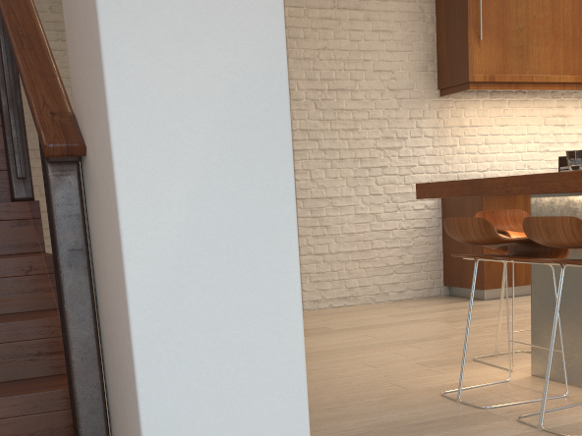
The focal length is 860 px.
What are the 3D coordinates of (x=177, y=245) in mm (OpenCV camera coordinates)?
(-272, 69, 2094)

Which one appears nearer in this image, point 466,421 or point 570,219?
point 570,219

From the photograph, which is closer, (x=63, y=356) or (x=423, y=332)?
(x=63, y=356)

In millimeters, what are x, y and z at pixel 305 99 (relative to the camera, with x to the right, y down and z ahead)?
(115, -890, 6911)

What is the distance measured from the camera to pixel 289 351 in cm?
220

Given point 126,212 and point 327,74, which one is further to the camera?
point 327,74

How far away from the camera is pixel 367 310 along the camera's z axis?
670 centimetres

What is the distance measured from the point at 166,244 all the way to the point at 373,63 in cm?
530

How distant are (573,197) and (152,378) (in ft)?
7.43

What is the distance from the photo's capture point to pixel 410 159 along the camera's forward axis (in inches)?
286

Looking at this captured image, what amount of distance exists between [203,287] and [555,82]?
230 inches

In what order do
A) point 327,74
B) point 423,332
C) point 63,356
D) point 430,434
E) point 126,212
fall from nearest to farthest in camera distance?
point 126,212 < point 63,356 < point 430,434 < point 423,332 < point 327,74

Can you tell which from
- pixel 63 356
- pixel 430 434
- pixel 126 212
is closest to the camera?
pixel 126 212

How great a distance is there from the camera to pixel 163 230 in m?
2.08

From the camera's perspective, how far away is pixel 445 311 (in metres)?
6.37

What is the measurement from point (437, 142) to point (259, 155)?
17.6ft

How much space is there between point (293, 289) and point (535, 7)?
5.68 m

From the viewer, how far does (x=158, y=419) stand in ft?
6.78

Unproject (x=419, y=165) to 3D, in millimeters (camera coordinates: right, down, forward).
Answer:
(1068, -426, 7297)

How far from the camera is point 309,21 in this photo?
273 inches

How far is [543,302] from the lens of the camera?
3.85m

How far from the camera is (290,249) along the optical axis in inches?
86.8

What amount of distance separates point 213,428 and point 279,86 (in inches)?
33.9
